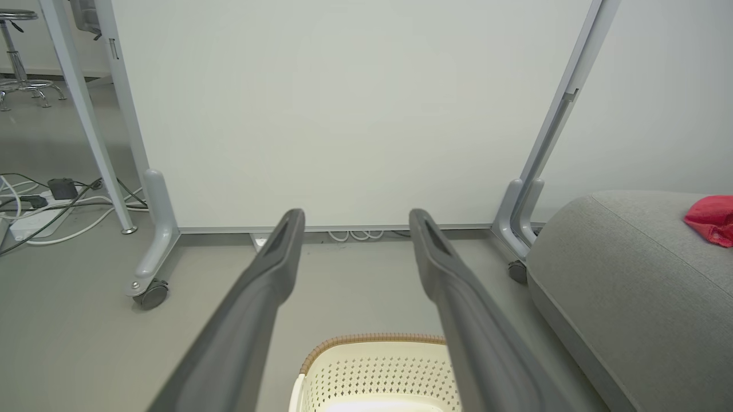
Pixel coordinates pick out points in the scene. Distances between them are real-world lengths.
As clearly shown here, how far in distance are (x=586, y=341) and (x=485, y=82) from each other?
0.572 m

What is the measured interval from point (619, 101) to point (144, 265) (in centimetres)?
125.9

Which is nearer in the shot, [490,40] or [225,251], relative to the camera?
[490,40]

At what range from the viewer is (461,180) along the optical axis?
0.786 metres

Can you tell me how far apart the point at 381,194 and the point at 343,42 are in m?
0.377

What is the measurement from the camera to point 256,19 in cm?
51.2

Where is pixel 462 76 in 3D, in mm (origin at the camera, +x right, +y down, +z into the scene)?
(224, -273, 633)

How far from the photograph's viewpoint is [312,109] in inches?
24.25

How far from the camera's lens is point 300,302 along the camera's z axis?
655 mm

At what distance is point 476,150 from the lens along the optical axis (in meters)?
0.743

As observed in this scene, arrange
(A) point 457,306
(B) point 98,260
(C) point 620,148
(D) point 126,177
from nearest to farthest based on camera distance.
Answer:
(A) point 457,306 → (B) point 98,260 → (C) point 620,148 → (D) point 126,177

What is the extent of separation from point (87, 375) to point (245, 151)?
1.672 feet

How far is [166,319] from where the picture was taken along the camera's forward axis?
1.901ft

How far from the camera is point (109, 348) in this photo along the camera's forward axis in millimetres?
511

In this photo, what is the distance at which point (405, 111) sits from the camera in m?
0.653

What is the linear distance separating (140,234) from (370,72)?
785mm

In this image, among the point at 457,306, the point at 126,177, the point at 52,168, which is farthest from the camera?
the point at 52,168

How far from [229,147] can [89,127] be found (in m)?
0.347

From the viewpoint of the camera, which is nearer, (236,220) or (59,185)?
(236,220)

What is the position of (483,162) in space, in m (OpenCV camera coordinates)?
(0.326, -0.094, 0.767)

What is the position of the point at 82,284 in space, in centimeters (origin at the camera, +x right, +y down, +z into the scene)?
(-66.0, 20.6, 62.2)

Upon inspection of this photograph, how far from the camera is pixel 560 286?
1.852 ft
